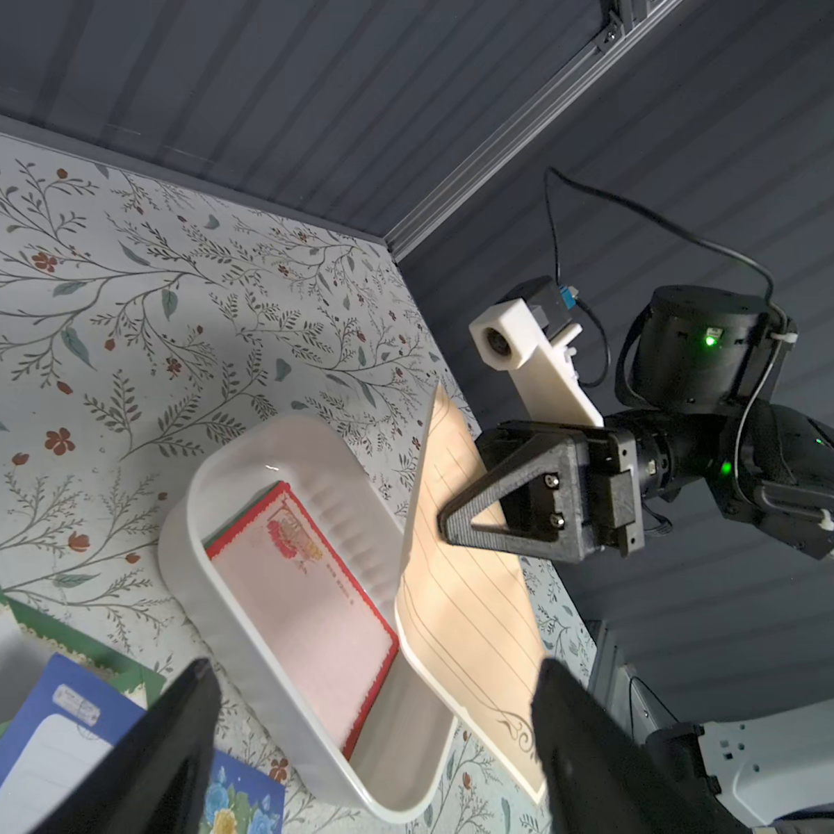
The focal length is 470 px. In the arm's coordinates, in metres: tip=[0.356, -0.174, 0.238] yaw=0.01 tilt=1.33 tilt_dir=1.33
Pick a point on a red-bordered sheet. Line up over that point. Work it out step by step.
Red-bordered sheet: at (306, 613)
Going straight down, the gripper lands at: (46, 786)
Error right in the image ≈ 0.142 m
Error up in the image ≈ 0.115 m
Image right, in the arm's axes = (cos(yaw), sin(yaw)) = (cos(0.01), sin(0.01)) = (1.000, 0.010)
Image up, in the arm's axes = (-sin(yaw), cos(yaw)) = (-0.010, 1.000)
Move = error right · image right + error up · image up = 0.142 · (1.000, 0.010) + 0.115 · (-0.010, 1.000) = (0.141, 0.116) m
Target = tip + move = (0.356, -0.174) + (0.141, 0.116) = (0.497, -0.058) m
Length of the move = √(0.141² + 0.116²) = 0.183 m
Lined up before the move (within 0.02 m)? 0.183 ≥ 0.02, so no
